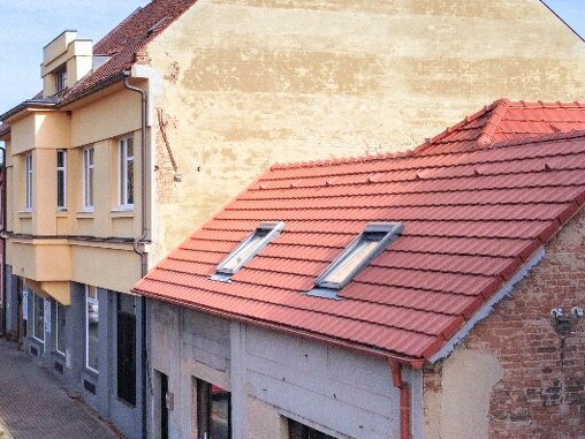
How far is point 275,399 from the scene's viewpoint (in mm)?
13494

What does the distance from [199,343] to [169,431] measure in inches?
83.8

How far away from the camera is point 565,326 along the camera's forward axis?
11.1 m

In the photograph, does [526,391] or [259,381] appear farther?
[259,381]

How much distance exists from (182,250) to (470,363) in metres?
8.65

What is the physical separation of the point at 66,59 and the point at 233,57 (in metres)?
6.01

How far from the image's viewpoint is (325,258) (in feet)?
46.1

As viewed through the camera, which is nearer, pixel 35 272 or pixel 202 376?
pixel 202 376

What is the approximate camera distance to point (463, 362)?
10.6 m

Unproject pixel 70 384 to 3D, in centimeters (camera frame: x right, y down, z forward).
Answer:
(-539, 403, 2484)

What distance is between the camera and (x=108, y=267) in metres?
20.4

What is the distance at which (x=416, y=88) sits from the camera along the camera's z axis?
2051cm

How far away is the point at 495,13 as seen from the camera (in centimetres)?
2127

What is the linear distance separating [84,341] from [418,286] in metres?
13.8

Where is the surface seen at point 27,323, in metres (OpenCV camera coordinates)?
(-8.09, 3.17, 30.97)

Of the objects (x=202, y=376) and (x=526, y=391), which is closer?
(x=526, y=391)

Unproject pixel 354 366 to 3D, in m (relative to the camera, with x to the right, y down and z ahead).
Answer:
(0.67, 1.63, 11.64)

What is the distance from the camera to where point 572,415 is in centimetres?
1118

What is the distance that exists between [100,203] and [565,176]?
38.0 feet

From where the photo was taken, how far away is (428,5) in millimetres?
20645

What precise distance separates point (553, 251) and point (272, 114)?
30.5ft

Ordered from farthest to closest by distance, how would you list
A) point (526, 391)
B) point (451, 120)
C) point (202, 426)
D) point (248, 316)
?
point (451, 120) → point (202, 426) → point (248, 316) → point (526, 391)

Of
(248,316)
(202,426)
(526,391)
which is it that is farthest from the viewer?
(202,426)
